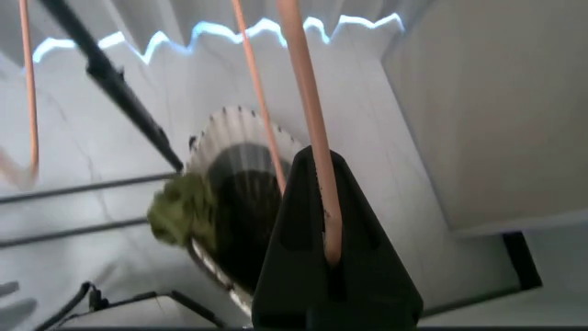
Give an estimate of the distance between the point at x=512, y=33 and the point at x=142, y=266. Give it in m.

Approximately 1.322 m.

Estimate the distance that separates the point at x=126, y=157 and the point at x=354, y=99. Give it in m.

Approximately 0.917 m.

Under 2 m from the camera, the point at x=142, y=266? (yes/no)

Yes.

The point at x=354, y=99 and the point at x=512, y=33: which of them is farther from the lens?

The point at x=354, y=99.

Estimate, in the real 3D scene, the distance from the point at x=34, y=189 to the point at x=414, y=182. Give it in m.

Approximately 1.383 m.

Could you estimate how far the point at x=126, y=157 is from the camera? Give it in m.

Approximately 1.077 m.

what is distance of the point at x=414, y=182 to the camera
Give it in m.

Approximately 1.190 m.

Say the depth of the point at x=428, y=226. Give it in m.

Approximately 1.149 m.

